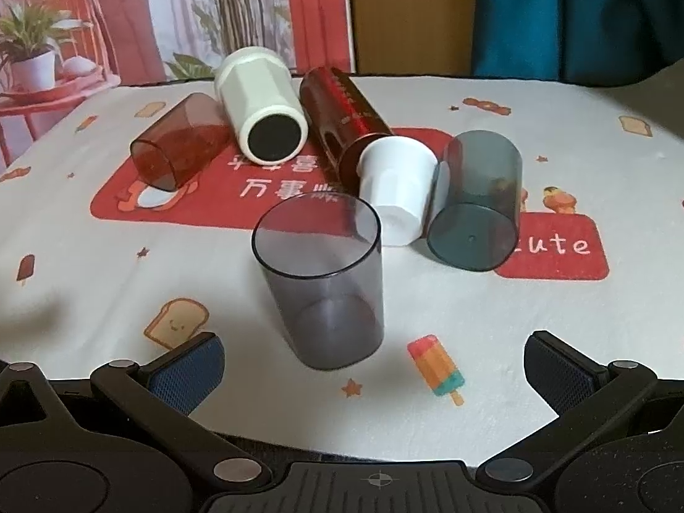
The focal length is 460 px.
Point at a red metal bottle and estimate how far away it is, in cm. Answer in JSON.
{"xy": [344, 119], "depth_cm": 39.8}
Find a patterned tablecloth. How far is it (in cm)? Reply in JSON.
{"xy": [644, 289], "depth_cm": 30.5}
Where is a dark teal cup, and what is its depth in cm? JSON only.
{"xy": [477, 199], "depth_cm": 29.6}
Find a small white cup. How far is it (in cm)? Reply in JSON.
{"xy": [396, 187], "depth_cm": 33.3}
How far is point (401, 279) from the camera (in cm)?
33.2
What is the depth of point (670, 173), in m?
0.414
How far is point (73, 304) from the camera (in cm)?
31.8
